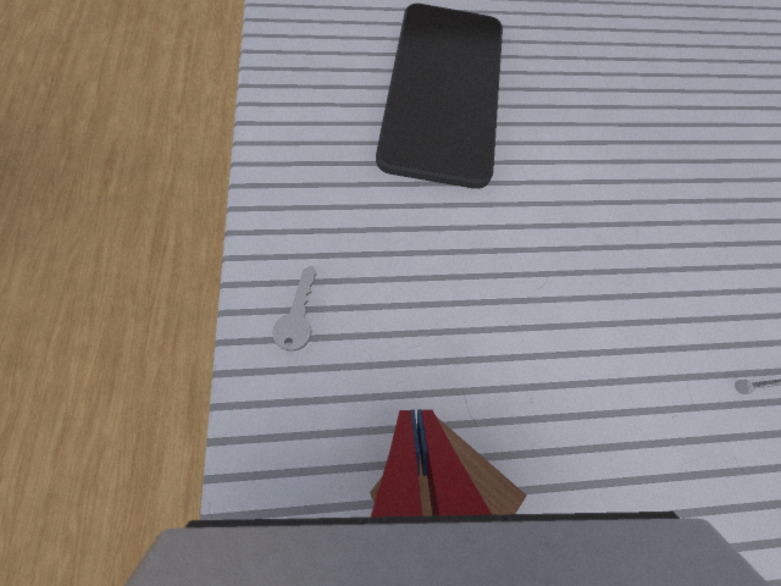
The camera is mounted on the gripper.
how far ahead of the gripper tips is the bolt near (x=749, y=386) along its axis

0.035 m more.

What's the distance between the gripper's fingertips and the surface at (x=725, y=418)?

Approximately 0.159 m.

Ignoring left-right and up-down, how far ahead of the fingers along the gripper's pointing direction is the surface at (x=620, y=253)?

About 0.080 m along the axis.

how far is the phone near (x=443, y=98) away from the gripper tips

I estimate 0.193 m.

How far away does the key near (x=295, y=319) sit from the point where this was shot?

0.194 m.

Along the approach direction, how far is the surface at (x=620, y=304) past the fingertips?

It's 0.062 m.

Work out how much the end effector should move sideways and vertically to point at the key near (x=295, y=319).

0.056 m to the left and 0.029 m up, then it's aligned.

